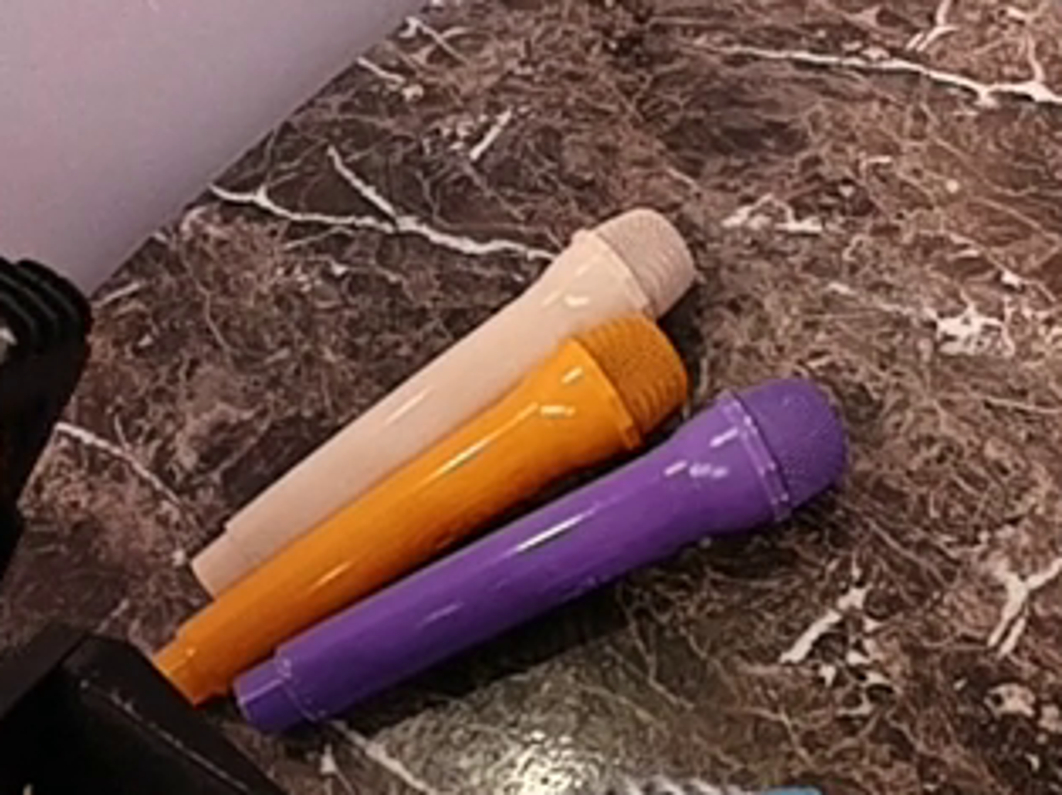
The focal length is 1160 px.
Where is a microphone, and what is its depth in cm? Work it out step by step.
Location: (755, 455)
Endpoints: (267, 730), (833, 412)
Size in the image = sqrt((833 - 267)**2 + (730 - 412)**2) = 649 px
True size ~ 22.9 cm
Depth = focal length * true size / size in the image = 1160 * 22.9 / 649 = 40.9 cm
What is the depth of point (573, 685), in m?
0.402
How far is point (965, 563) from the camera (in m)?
0.395
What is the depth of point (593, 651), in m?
0.408
